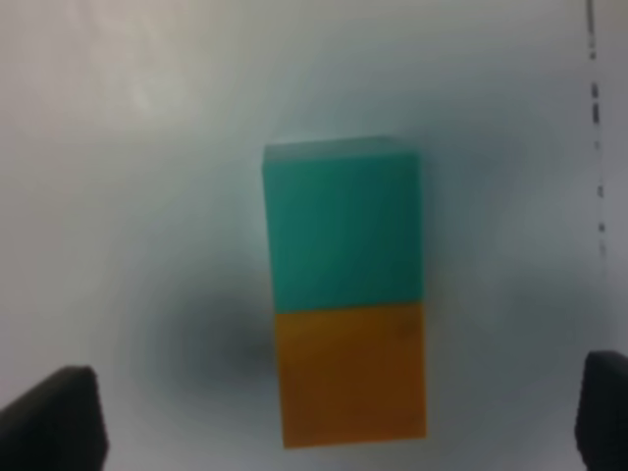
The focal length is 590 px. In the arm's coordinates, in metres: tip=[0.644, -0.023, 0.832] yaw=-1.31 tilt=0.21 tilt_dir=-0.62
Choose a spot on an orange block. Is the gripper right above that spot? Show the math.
Orange block: at (351, 370)
Where the gripper would land: (303, 314)
Error right in the image ≈ 0.013 m
Error up in the image ≈ -0.017 m
Image right, in the arm's axes = (cos(yaw), sin(yaw)) = (cos(-1.31), sin(-1.31)) = (0.258, -0.966)
Image up, in the arm's axes = (-sin(yaw), cos(yaw)) = (0.966, 0.258)
Move = error right × image right + error up × image up = 0.013 × (0.258, -0.966) + (-0.017) × (0.966, 0.258) = (-0.013, -0.017) m
New position = tip + move = (0.644, -0.023) + (-0.013, -0.017) = (0.631, -0.040) m
Length of the move = √((-0.013)² + (-0.017)²) = 0.021 m
Lined up (within 0.02 m)? 0.021 ≥ 0.02, so no
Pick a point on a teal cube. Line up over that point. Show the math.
Teal cube: at (343, 198)
Where the gripper would land: (303, 314)
Error right in the image ≈ 0.010 m
Error up in the image ≈ 0.031 m
Image right, in the arm's axes = (cos(yaw), sin(yaw)) = (cos(-1.31), sin(-1.31)) = (0.258, -0.966)
Image up, in the arm's axes = (-sin(yaw), cos(yaw)) = (0.966, 0.258)
Move = error right × image right + error up × image up = 0.010 × (0.258, -0.966) + 0.031 × (0.966, 0.258) = (0.033, -0.002) m
New position = tip + move = (0.644, -0.023) + (0.033, -0.002) = (0.677, -0.025) m
Length of the move = √(0.033² + (-0.002)²) = 0.033 m
Already lined up (within 0.02 m)? 0.033 ≥ 0.02, so no
